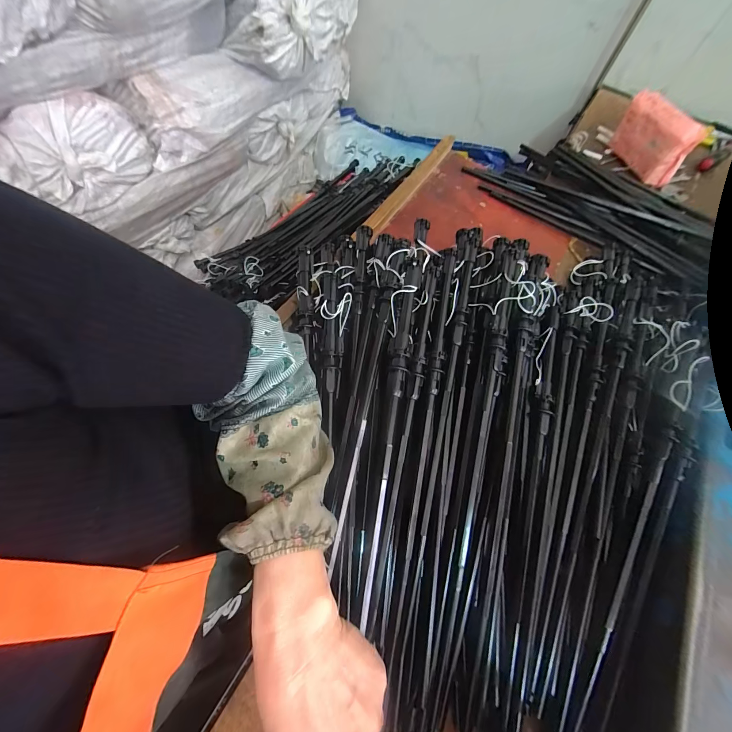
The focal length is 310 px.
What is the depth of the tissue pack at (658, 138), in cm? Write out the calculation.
Edge pixels: (676, 106), (631, 171)
Real size ~ 16.3 cm
Size in pixels = sqrt((676 - 631)**2 + (171 - 106)**2) = 79 px
Depth = focal length * real size / size in pixels = 310 * 16.3 / 79 = 64.0 cm
